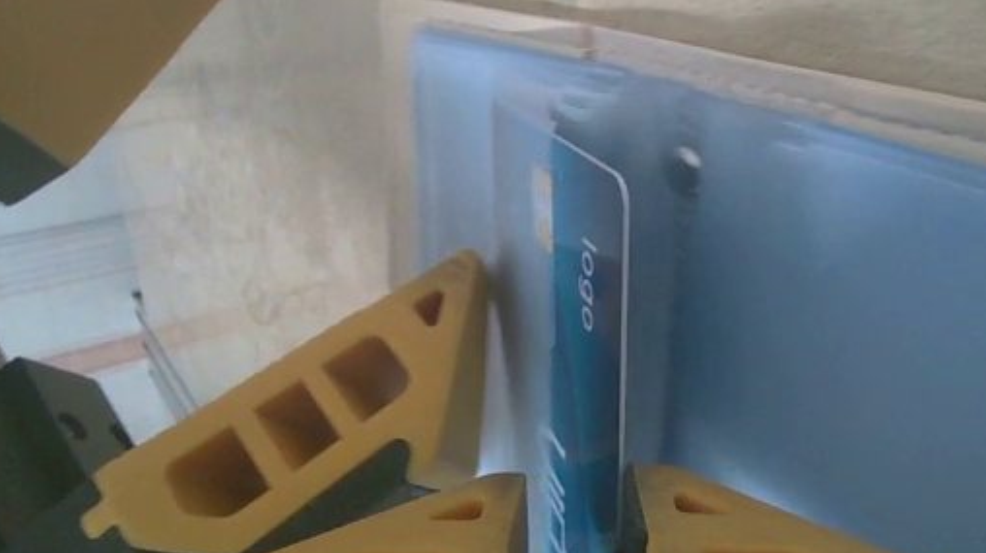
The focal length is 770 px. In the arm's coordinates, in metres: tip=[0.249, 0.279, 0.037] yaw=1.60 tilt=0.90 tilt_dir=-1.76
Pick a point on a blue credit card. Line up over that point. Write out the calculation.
Blue credit card: pixel (585, 293)
Where the gripper would land: (721, 431)
Error right in the image: about -0.012 m
Error up in the image: about 0.020 m
Image right, in the arm's axes = (cos(yaw), sin(yaw)) = (cos(1.60), sin(1.60)) = (-0.029, 1.000)
Image up, in the arm's axes = (-sin(yaw), cos(yaw)) = (-1.000, -0.029)
Move = error right * image right + error up * image up = -0.012 * (-0.029, 1.000) + 0.020 * (-1.000, -0.029) = (-0.020, -0.013) m
Target = tip + move = (0.249, 0.279) + (-0.020, -0.013) = (0.229, 0.266) m
Distance to move = sqrt((-0.020)^2 + (-0.013)^2) = 0.024 m
Lined up before the move (within 0.02 m)? 0.024 >= 0.02, so no
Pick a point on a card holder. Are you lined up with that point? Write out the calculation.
Card holder: pixel (930, 352)
Where the gripper would land: (721, 431)
Error right in the image: about 0.029 m
Error up in the image: about 0.024 m
Image right, in the arm's axes = (cos(yaw), sin(yaw)) = (cos(1.60), sin(1.60)) = (-0.029, 1.000)
Image up, in the arm's axes = (-sin(yaw), cos(yaw)) = (-1.000, -0.029)
Move = error right * image right + error up * image up = 0.029 * (-0.029, 1.000) + 0.024 * (-1.000, -0.029) = (-0.025, 0.028) m
Target = tip + move = (0.249, 0.279) + (-0.025, 0.028) = (0.224, 0.307) m
Distance to move = sqrt((-0.025)^2 + 0.028^2) = 0.038 m
Lined up (within 0.02 m)? 0.038 >= 0.02, so no
